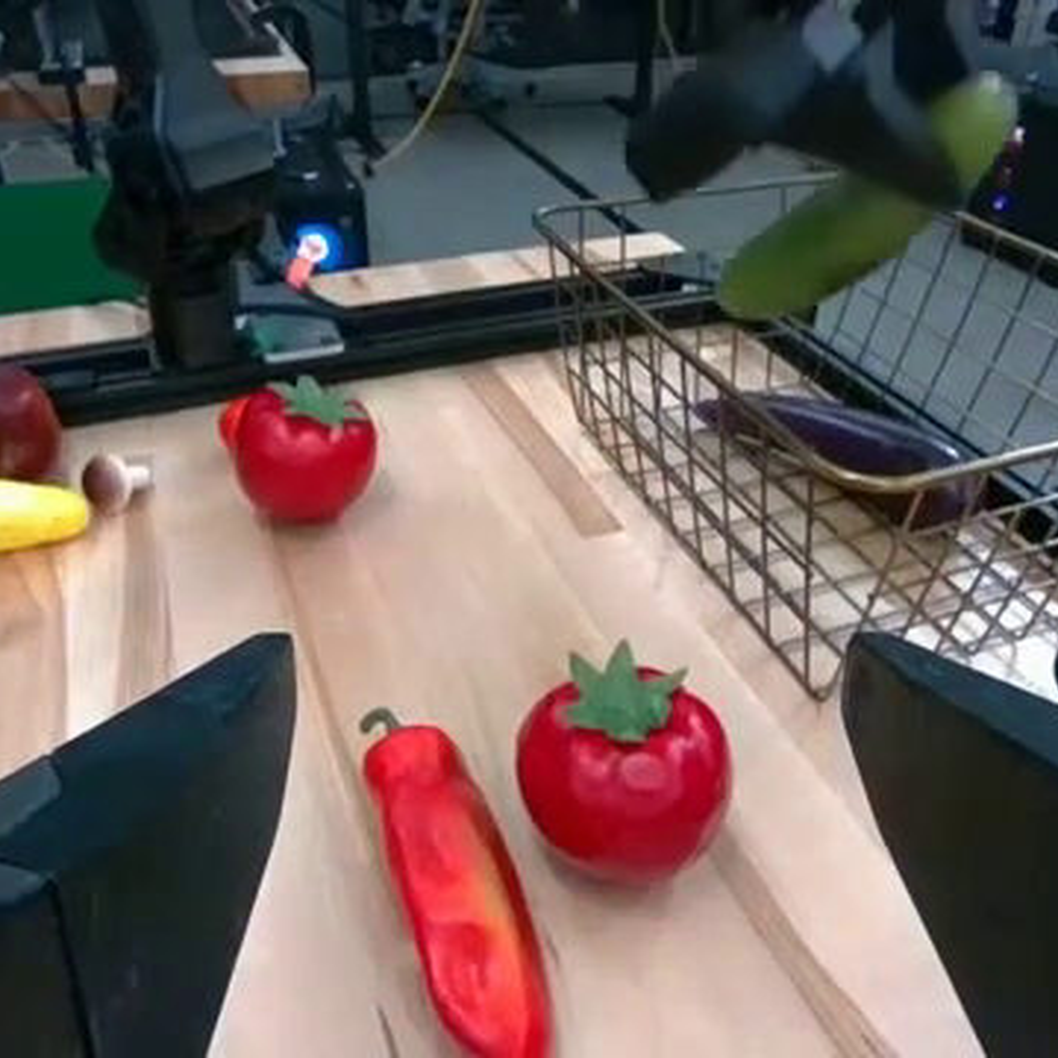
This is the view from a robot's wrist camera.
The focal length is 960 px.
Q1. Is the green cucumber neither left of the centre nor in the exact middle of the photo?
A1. Yes.

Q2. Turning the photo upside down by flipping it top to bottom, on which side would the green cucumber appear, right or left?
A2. Right.

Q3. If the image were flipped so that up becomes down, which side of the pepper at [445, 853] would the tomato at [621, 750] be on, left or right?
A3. Right.

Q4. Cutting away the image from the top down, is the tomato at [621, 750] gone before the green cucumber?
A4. No.

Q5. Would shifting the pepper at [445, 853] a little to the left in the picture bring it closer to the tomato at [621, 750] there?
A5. No.

